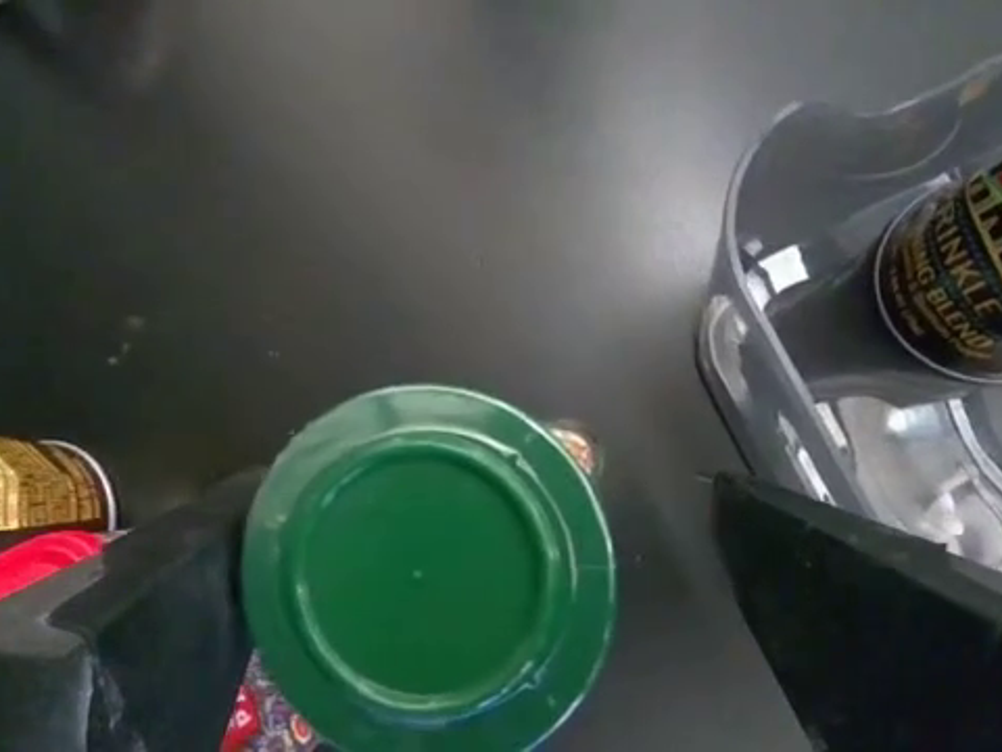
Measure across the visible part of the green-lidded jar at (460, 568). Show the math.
Real size ≈ 4.3 cm
Opposite edges: (243, 568), (614, 568)
Apparent size = 614 - 243 = 371 px
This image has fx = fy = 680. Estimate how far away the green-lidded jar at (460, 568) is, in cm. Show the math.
Depth = focal length * real size / apparent size = 680 * 4.3 / 371 = 7.9 cm
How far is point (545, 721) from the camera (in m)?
0.07
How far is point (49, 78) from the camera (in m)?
0.23
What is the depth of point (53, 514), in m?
0.18
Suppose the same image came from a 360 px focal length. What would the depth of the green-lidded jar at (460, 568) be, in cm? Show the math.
Depth = focal length * real size / apparent size = 360 * 4.3 / 371 = 4.2 cm
